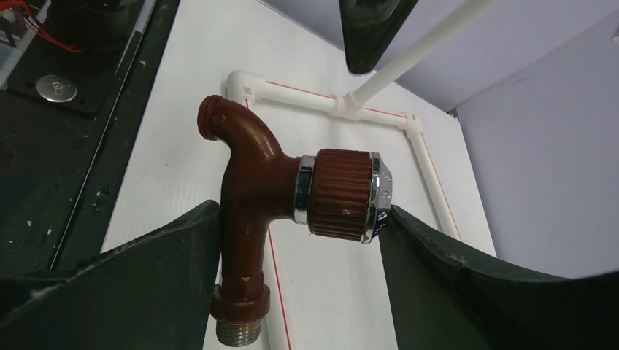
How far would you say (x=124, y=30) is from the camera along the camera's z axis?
334 millimetres

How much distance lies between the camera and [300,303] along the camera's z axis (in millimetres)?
357

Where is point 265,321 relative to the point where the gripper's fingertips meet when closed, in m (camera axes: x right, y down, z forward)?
(-0.041, 0.136, 0.176)

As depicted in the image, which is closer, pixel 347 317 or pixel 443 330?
pixel 443 330

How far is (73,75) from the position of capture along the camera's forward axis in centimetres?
30.9

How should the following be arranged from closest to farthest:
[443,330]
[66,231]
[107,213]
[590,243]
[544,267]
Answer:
1. [443,330]
2. [66,231]
3. [107,213]
4. [590,243]
5. [544,267]

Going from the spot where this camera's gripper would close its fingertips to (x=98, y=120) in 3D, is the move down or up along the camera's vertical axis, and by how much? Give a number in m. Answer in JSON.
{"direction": "up", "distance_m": 0.071}

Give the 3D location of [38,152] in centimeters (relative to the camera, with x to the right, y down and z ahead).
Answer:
(-23.5, -1.8, 27.2)

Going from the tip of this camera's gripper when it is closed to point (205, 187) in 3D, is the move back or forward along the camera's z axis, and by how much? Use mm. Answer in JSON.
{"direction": "forward", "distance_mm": 200}

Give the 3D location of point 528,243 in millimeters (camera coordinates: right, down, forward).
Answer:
(448, 141, 631)

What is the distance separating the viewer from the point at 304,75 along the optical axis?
1.735 feet

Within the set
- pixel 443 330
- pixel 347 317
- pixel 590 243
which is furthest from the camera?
pixel 590 243

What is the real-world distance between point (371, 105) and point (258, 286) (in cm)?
52.8

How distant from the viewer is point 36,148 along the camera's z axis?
0.272 metres

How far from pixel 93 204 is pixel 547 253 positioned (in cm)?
73.8

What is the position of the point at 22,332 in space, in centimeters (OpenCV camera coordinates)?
(-4.2, 2.4, 4.6)

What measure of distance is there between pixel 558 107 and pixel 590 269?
32.5cm

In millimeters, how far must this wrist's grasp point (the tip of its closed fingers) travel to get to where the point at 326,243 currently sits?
275

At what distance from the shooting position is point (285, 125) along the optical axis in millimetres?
458

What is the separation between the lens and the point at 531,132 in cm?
68.2

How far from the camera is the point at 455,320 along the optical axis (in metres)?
0.074

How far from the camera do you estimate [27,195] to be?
0.255m

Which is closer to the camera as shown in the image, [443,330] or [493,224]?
[443,330]

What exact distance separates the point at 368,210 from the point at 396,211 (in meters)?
0.019

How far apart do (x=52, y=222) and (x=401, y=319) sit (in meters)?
0.286

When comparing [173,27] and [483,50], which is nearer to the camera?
[173,27]

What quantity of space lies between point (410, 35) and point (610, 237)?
0.519 m
